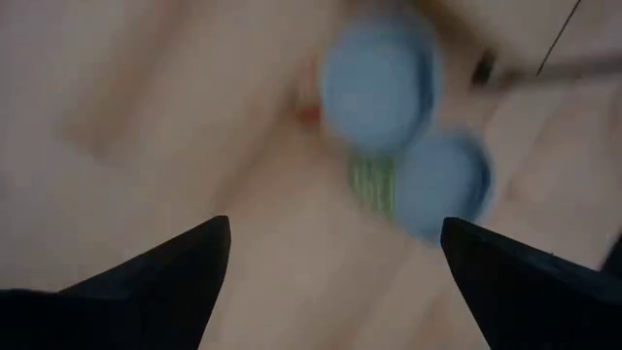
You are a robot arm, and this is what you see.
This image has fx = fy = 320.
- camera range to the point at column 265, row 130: 195 millimeters
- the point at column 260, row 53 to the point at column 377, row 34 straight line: 71 millimeters
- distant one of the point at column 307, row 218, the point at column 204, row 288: The point at column 307, row 218
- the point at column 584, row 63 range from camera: 269 millimeters
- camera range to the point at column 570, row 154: 278 millimeters
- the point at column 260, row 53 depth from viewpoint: 188 millimeters
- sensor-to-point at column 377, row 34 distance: 156 millimeters
